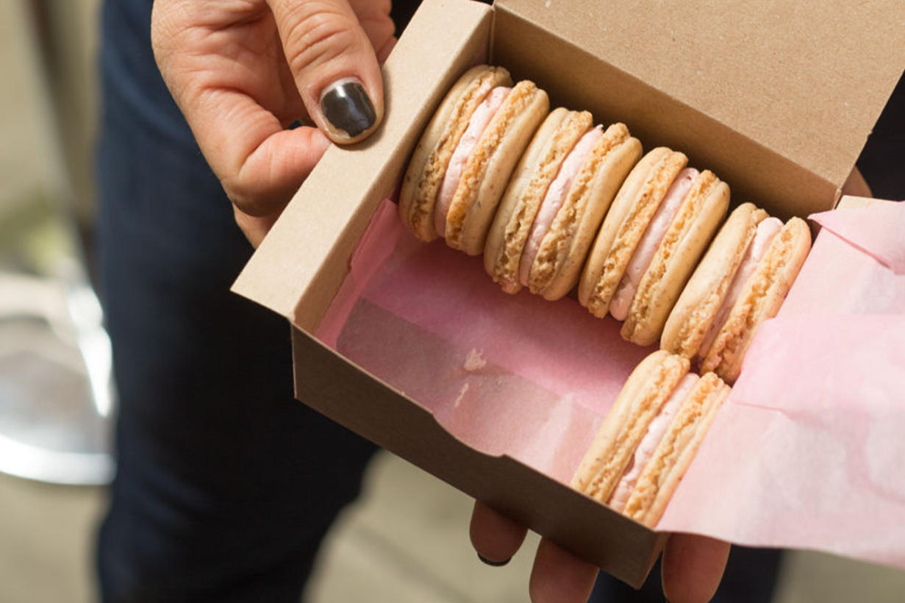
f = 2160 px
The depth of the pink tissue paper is 48.6 centimeters.
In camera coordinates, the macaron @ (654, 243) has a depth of 52.8 centimeters.
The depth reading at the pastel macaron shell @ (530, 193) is 52.8 centimeters.
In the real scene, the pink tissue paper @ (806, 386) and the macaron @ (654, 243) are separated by 6.1 centimeters, point to point.
